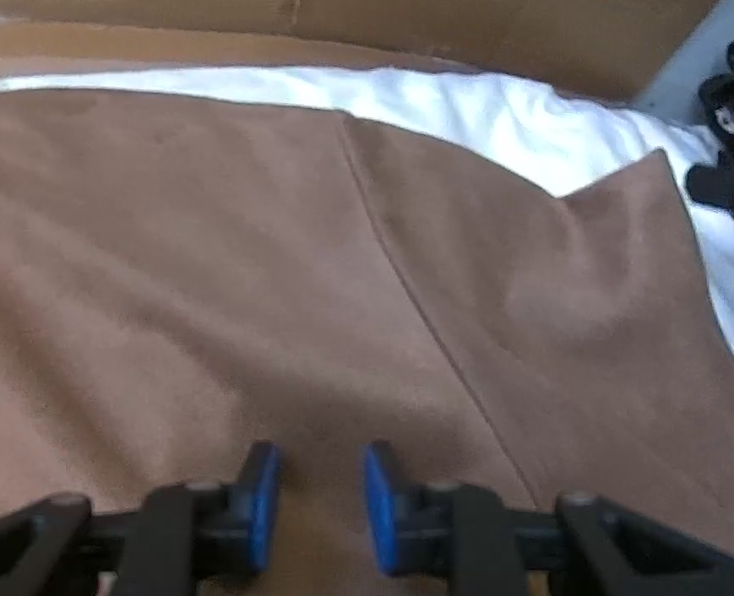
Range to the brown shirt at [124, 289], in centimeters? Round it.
I'd estimate 17 cm.
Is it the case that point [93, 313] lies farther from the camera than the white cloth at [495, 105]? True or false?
False.
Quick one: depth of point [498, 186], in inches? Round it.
Somewhere near 9 in.
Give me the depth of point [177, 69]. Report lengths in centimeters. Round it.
The depth is 25 cm.
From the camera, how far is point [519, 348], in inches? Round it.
About 8 in from the camera.
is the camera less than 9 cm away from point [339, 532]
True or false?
False.
